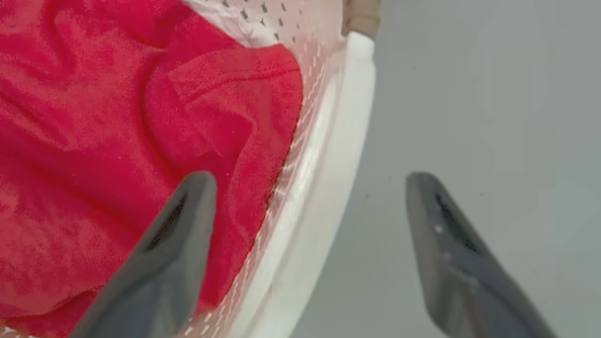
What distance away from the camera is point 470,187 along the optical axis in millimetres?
308

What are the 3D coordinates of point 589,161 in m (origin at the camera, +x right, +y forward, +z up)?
(0.184, 0.309, 0.005)

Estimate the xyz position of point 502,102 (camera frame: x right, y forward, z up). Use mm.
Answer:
(130, 313, 43)

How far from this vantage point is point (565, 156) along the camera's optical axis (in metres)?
0.309

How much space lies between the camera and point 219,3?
10.69 inches

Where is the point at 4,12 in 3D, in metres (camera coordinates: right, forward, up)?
(-0.167, 0.271, 0.088)

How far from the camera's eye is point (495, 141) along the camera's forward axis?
0.310 meters

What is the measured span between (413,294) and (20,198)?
0.224m

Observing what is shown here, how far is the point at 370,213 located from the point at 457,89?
98 millimetres

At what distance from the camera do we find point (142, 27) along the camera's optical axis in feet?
0.891

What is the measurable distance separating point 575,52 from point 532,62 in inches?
1.18

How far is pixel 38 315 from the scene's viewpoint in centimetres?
24.1

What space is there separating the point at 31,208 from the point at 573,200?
311mm

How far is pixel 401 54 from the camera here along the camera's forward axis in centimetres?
31.6

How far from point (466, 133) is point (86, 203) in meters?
0.227

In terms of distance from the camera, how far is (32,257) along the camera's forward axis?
233 mm

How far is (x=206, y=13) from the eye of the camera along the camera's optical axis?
28.3 centimetres

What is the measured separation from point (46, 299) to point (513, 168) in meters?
0.274
